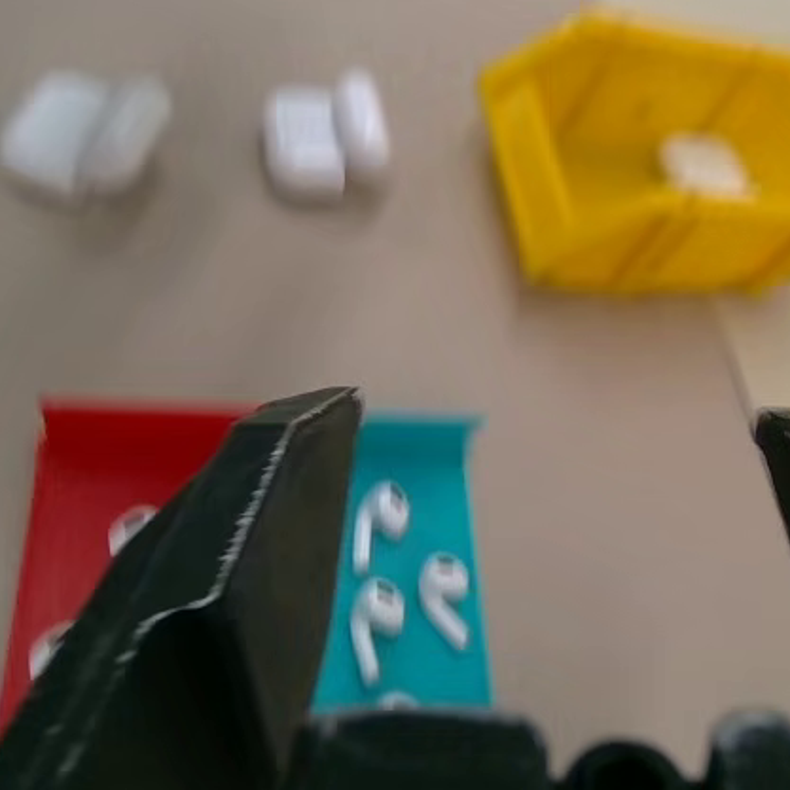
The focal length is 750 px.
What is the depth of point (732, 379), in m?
0.37
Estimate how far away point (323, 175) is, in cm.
31.3
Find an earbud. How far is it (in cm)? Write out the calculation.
Pixel: (446, 576)
Edge pixels: (444, 554), (444, 637)
Apparent size = 637 - 554 = 83 px
True size ~ 2.8 cm
Depth = focal length * true size / apparent size = 750 * 2.8 / 83 = 25.3 cm
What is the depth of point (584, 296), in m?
0.36
